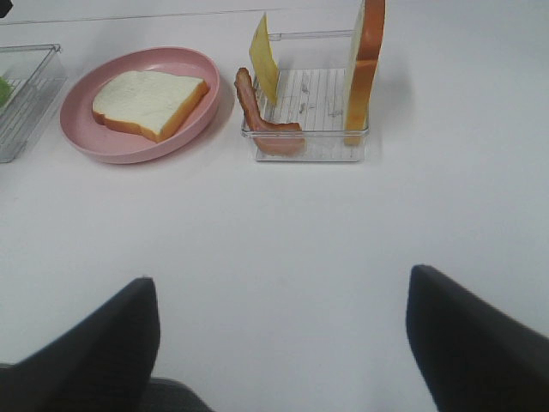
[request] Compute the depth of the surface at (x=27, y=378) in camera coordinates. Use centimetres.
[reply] 7 centimetres.
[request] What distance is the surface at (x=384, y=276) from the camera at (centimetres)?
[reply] 37 centimetres.
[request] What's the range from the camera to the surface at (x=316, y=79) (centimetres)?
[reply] 57 centimetres.
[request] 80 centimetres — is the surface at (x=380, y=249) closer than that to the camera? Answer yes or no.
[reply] Yes.
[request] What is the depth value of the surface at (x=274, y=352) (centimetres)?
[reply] 34 centimetres.
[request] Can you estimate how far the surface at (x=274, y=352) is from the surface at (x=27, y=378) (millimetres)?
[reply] 291 millimetres.
